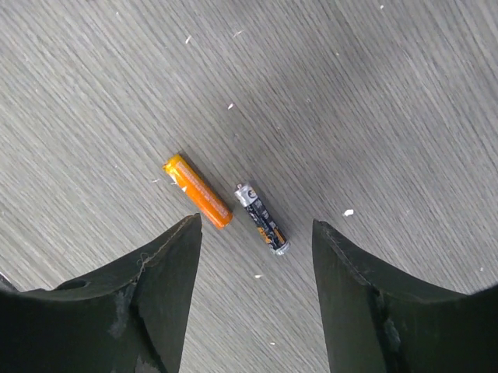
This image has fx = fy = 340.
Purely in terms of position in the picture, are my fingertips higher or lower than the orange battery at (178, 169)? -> Lower
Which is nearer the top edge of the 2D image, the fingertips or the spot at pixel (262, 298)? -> The fingertips
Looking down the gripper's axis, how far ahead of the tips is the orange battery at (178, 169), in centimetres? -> 3.0 centimetres
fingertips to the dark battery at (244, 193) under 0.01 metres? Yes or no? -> No
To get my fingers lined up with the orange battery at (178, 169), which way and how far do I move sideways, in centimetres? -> 3.8 centimetres left
